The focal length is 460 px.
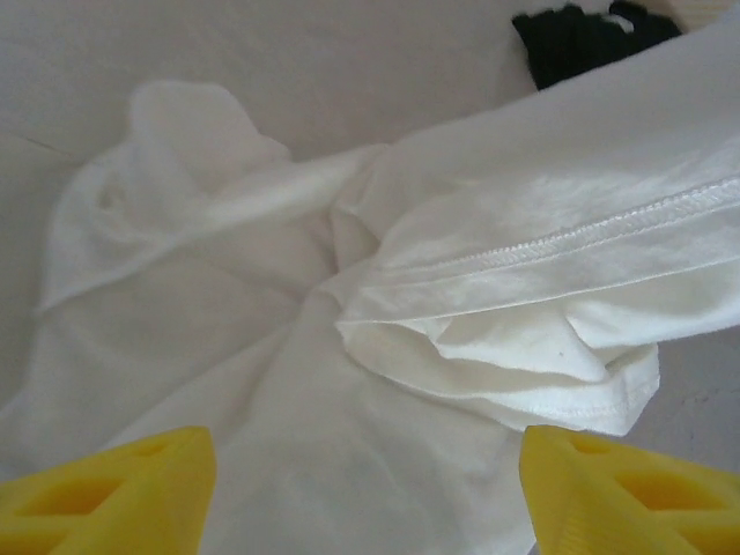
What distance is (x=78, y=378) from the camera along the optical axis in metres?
0.189

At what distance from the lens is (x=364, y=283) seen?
196 mm

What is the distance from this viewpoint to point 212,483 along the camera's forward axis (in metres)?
0.094

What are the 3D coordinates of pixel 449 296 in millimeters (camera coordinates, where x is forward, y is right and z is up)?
(174, 33, -7)

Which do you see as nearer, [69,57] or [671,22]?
[69,57]

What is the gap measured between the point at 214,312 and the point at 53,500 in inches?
6.18

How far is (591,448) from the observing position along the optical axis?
79 millimetres

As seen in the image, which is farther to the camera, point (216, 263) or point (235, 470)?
point (216, 263)

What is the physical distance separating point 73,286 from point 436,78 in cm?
28.4

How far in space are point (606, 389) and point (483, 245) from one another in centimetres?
7.8

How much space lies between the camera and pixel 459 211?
0.570 ft

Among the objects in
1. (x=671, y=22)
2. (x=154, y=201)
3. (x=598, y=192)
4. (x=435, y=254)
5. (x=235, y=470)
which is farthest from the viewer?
(x=671, y=22)

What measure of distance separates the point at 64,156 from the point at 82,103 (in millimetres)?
32

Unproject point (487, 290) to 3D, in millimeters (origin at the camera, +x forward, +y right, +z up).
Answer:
(167, 45, -4)

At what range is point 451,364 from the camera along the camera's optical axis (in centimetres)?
20.0

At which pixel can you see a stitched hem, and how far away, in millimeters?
(578,231), 146 millimeters

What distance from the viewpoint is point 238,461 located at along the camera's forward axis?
20.2 centimetres

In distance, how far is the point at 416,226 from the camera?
184 millimetres
